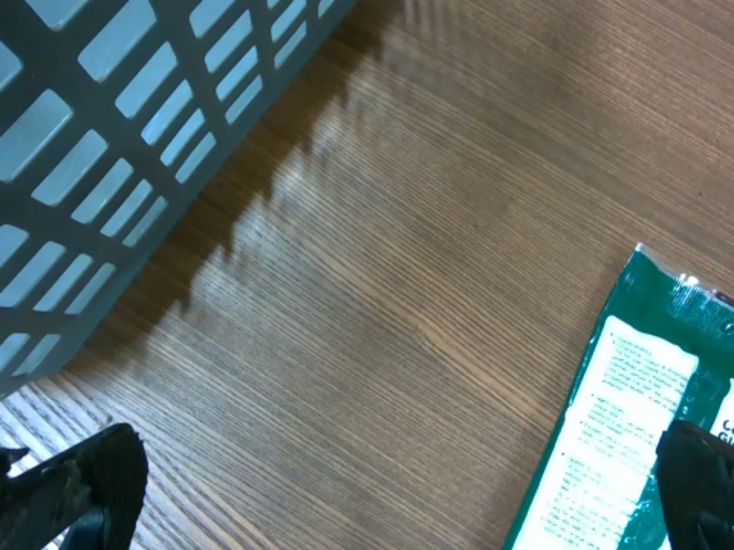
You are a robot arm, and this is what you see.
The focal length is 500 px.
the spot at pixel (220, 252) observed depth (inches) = 11
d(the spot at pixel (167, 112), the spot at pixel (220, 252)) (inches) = 4
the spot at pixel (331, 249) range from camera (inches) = 11
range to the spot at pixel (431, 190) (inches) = 11
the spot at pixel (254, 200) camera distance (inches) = 11
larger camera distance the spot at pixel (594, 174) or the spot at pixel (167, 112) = spot at pixel (594, 174)
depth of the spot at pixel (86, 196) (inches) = 7
